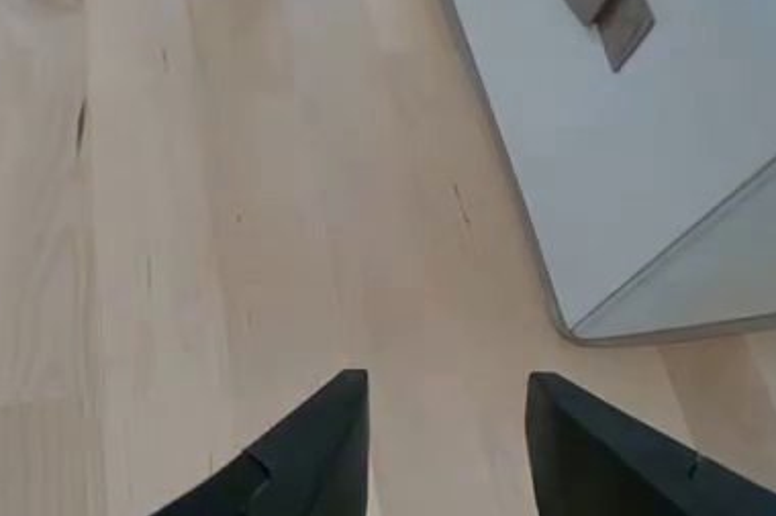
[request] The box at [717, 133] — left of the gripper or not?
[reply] No.
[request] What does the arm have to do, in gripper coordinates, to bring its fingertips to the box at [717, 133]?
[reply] Right: 8.3 cm, then up: 3.4 cm, then forward: 9.8 cm.
